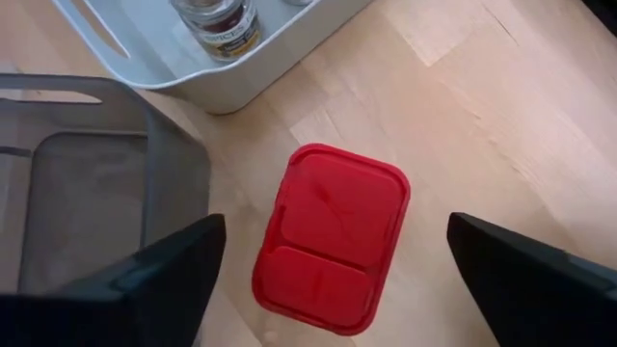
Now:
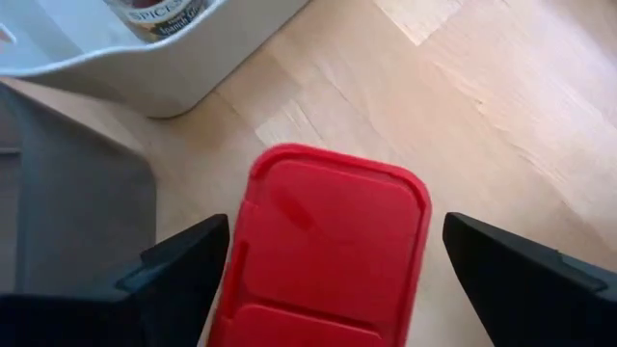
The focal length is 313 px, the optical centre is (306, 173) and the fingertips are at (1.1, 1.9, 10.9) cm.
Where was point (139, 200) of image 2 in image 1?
[200, 176]
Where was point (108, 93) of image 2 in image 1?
[182, 95]
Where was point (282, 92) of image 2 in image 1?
[314, 98]
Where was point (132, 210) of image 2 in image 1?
[196, 184]
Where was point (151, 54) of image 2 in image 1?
[224, 73]
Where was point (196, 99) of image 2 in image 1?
[245, 102]
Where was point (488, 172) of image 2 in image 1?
[479, 176]
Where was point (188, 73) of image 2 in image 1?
[244, 84]
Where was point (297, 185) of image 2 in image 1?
[319, 172]
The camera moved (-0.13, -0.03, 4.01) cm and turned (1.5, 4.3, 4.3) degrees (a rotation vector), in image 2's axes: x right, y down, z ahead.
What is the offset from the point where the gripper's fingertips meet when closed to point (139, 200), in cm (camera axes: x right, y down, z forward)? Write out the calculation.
Same point in image 1: (200, 176)
Lens distortion: small
Without the rotation = (200, 176) rotated by (-1.5, -4.3, -4.3) degrees = (174, 193)
Disparity in x = 174 - 139 = 35 px
Pixels from centre = 174 - 306 = -132 px
Depth = (focal length * move right - pixels from centre * move ahead) / disparity = (313 * (-0.13) - (-132) * 4.01) / 35 = (-40.69 - (-529.32)) / 35 = 488.63 / 35 = 14.0 cm
Right of the camera = (x - centre x) * depth / focal length = (139 - 306) * 14.0 / 313 = -7.5 cm
Down from the camera = (y - centre y) * depth / focal length = (200 - 173) * 14.0 / 313 = 1.2 cm
From the fingertips = (right, down, depth) - fingertips = (-7.5, 1.2, 14.0) - (1.1, 1.9, 10.9) = (-8.6, -0.7, 3.1) cm
Is that point where the fingertips would close? no
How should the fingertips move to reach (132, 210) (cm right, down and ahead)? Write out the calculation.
Same point in image 1: (196, 184)
Lens distortion: small
Without the rotation = (196, 184) rotated by (-1.5, -4.3, -4.3) degrees = (170, 202)
Disparity in x = 170 - 132 = 38 px
Pixels from centre = 170 - 306 = -136 px
Depth = (focal length * move right - pixels from centre * move ahead) / disparity = (313 * (-0.13) - (-136) * 4.01) / 38 = (-40.69 - (-545.36)) / 38 = 504.67 / 38 = 13.3 cm
Right of the camera = (x - centre x) * depth / focal length = (132 - 306) * 13.3 / 313 = -7.4 cm
Down from the camera = (y - centre y) * depth / focal length = (210 - 173) * 13.3 / 313 = 1.6 cm
From the fingertips = (right, down, depth) - fingertips = (-7.4, 1.6, 13.3) - (1.1, 1.9, 10.9) = (-8.5, -0.3, 2.4) cm
Is that point where the fingertips would close? no
